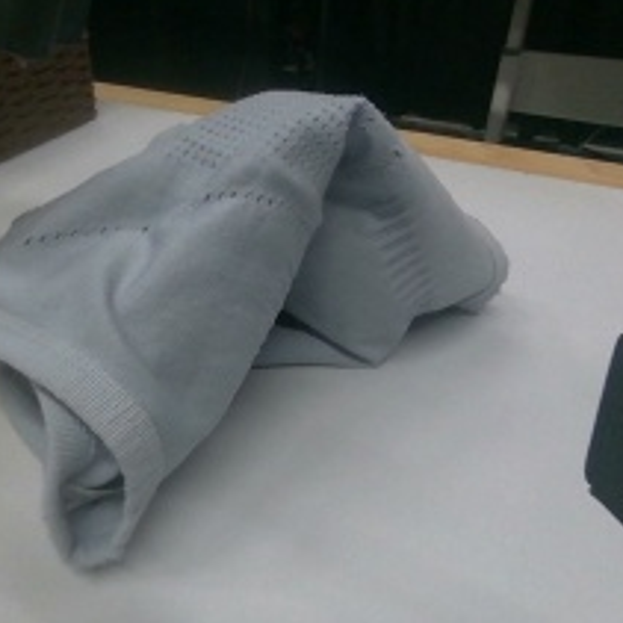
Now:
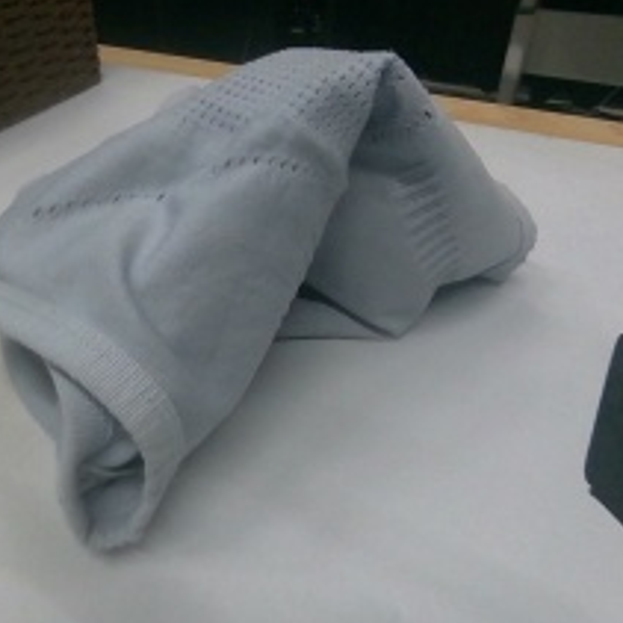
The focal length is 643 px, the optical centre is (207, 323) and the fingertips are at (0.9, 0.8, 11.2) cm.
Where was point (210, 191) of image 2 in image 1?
[190, 223]
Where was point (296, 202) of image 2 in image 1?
[272, 234]
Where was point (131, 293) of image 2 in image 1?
[114, 319]
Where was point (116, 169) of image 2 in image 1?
[103, 202]
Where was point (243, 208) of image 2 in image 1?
[221, 239]
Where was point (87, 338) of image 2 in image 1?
[72, 360]
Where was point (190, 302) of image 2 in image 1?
[170, 327]
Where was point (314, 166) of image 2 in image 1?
[289, 201]
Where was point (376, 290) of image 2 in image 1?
[353, 319]
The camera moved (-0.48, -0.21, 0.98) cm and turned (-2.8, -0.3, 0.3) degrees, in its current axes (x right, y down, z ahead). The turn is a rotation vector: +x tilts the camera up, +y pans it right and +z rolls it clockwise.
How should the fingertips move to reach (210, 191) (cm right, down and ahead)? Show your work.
Match in image 1: (190, 223)
Lens distortion: small
With the camera's turn undone = (190, 223) rotated by (2.8, 0.3, -0.3) degrees = (193, 191)
Disparity in x = 193 - 210 = -17 px
Pixels from centre = 193 - 207 = -14 px
Depth = (focal length · move right - pixels from centre · move ahead) / disparity = (643 · (-0.48) - (-14) · 0.98) / (-17) = (-308.64 - (-13.72)) / (-17) = -294.92 / (-17) = 17.3 cm
Right of the camera = (x - centre x) · depth / focal length = (210 - 207) · 17.3 / 643 = 0.1 cm
Down from the camera = (y - centre y) · depth / focal length = (191 - 323) · 17.3 / 643 = -3.6 cm
Offset = (right, down, depth) - fingertips = (0.1, -3.6, 17.3) - (0.9, 0.8, 11.2) = (-0.8, -4.4, 6.1) cm
Is that point where the fingertips would close? no
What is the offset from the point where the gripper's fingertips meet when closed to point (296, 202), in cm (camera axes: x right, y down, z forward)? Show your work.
Match in image 1: (272, 234)
Lens distortion: small
With the camera's turn undone = (272, 234) rotated by (2.8, 0.3, -0.3) degrees = (275, 201)
Disparity in x = 275 - 296 = -21 px
Pixels from centre = 275 - 207 = 68 px
Depth = (focal length · move right - pixels from centre · move ahead) / disparity = (643 · (-0.48) - 68 · 0.98) / (-21) = (-308.64 - 66.64) / (-21) = -375.28 / (-21) = 17.9 cm
Right of the camera = (x - centre x) · depth / focal length = (296 - 207) · 17.9 / 643 = 2.5 cm
Down from the camera = (y - centre y) · depth / focal length = (202 - 323) · 17.9 / 643 = -3.4 cm
Offset = (right, down, depth) - fingertips = (2.5, -3.4, 17.9) - (0.9, 0.8, 11.2) = (1.6, -4.2, 6.7) cm
Is that point where the fingertips would close? no
